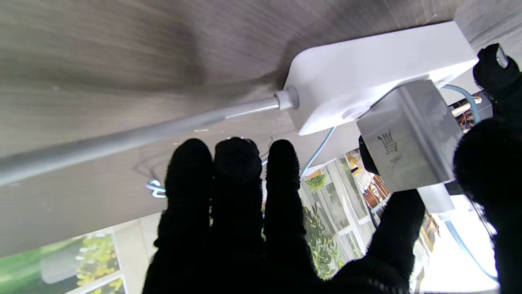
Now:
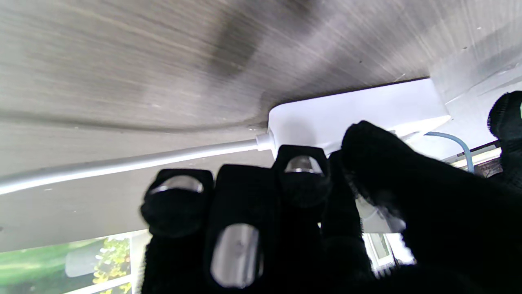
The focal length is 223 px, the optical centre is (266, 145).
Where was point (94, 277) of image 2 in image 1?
[78, 279]
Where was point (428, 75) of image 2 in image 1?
[452, 17]
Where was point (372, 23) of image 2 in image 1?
out of view
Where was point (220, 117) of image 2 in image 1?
[239, 71]
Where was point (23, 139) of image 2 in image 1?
out of view
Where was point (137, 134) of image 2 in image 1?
[136, 97]
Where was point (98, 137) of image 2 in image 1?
[83, 102]
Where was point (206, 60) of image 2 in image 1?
out of view
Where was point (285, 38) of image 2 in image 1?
out of view
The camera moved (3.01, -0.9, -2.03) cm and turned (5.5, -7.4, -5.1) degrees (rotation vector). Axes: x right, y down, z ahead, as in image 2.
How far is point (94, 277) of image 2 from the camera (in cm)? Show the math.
Match in image 1: (78, 279)
Lens distortion: small
With the camera's turn undone = (78, 279) rotated by (-5.5, 7.4, 5.1) degrees = (103, 279)
Parallax in x = 103 - 94 = 9 px, too small to triangulate
Depth by eye ≈ 40.0 cm
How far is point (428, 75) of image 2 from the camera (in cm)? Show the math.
Match in image 1: (452, 17)
Lens distortion: small
With the camera's turn undone = (452, 17) rotated by (-5.5, 7.4, 5.1) degrees = (507, 49)
Parallax in x = 507 - 428 = 79 px
Pixels from centre = 507 - 266 = 241 px
Depth = (focal length × move right - pixels from centre × move ahead) / parallax = (223 × 3.01 - 241 × (-2.03)) / 79 = (671.23 - (-489.23)) / 79 = 1160.46 / 79 = 14.7 cm
